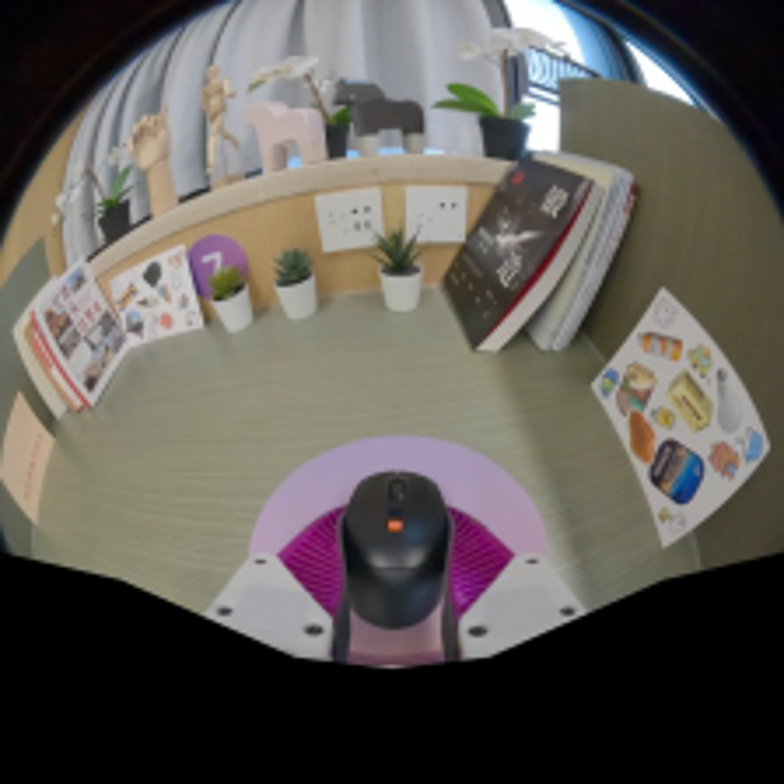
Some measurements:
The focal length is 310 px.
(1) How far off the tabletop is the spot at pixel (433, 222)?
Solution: It's 11.1 centimetres up.
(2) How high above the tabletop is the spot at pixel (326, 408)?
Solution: Its height is 0.0 centimetres.
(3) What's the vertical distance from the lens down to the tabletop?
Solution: The camera is at 23.2 centimetres.
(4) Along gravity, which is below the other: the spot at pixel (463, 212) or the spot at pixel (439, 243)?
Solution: It's the spot at pixel (439, 243).
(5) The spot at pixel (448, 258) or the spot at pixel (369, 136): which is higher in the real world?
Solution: The spot at pixel (369, 136) is higher.
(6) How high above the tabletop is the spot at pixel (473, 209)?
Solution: Its height is 13.0 centimetres.
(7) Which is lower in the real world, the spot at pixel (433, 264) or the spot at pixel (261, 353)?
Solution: It's the spot at pixel (261, 353).
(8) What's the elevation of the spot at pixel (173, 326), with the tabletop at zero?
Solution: It's 1.8 centimetres up.
